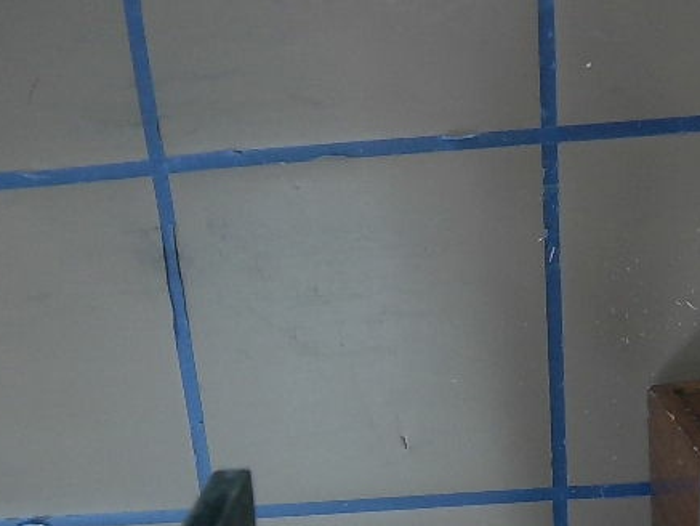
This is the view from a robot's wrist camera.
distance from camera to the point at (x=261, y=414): 497 mm.
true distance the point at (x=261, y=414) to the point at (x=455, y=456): 131 mm.
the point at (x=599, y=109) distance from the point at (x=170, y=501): 378 mm.
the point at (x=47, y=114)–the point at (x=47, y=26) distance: 51 mm.
